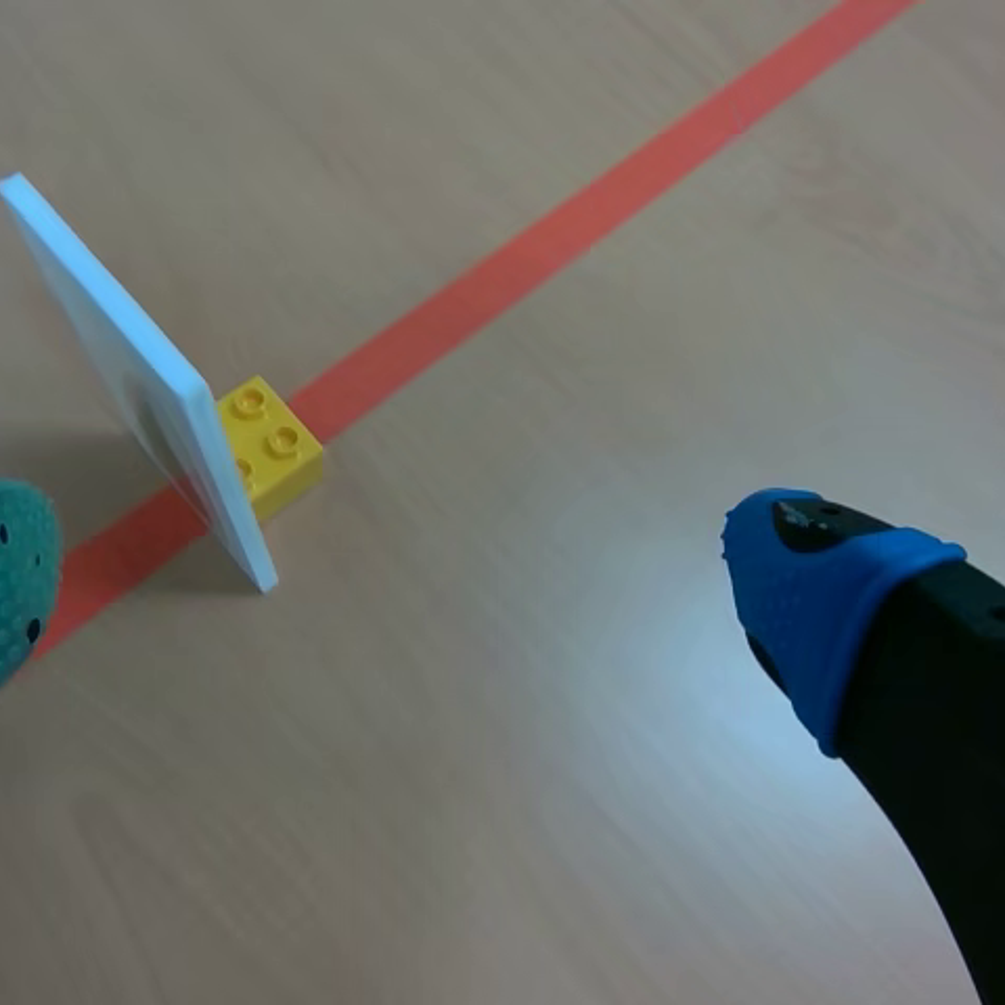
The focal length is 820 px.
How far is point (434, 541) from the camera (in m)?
0.255
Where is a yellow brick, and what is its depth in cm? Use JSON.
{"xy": [277, 455], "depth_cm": 24.0}
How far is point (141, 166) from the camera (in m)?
0.293
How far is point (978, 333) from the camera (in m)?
0.299
